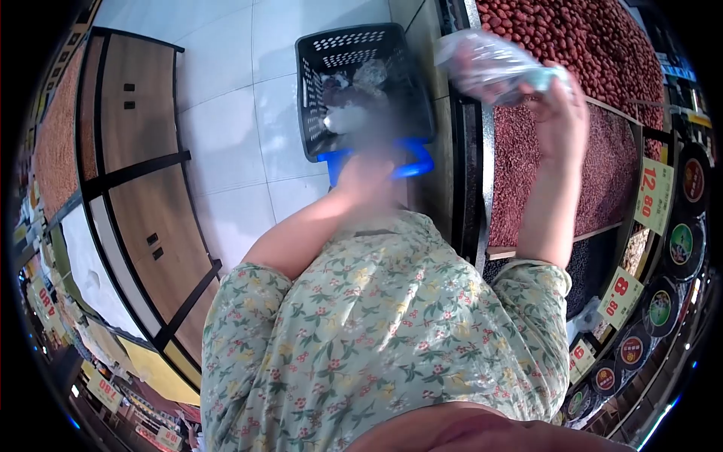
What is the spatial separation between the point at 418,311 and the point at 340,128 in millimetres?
925

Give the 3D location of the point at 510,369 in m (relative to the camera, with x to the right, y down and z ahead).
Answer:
(0.127, 0.136, 0.149)

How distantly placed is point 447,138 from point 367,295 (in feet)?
1.71

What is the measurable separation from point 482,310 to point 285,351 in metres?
0.20

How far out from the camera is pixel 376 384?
0.483 ft

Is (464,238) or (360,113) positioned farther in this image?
(360,113)

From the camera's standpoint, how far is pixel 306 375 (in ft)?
0.48

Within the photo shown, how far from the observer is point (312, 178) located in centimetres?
129.1

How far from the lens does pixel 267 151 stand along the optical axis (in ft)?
4.05

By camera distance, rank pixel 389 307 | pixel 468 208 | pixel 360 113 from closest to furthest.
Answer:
pixel 389 307, pixel 468 208, pixel 360 113

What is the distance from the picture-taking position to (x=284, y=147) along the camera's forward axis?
1.23 meters

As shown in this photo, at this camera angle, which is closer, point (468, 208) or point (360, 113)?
point (468, 208)

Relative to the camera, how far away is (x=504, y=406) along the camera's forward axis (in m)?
0.12

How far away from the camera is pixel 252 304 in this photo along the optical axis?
0.708 feet

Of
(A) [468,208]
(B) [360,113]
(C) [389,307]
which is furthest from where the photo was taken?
(B) [360,113]

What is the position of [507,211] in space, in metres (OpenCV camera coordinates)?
(0.314, -0.020, 0.463)

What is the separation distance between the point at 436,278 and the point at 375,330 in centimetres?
9.6

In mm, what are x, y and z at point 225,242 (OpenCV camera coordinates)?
(-1039, 164, 1429)

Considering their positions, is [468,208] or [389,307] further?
[468,208]

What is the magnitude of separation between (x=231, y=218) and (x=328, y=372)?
1515 mm

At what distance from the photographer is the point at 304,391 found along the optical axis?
136 millimetres

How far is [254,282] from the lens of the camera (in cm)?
24.1

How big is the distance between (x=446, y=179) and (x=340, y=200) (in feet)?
1.26
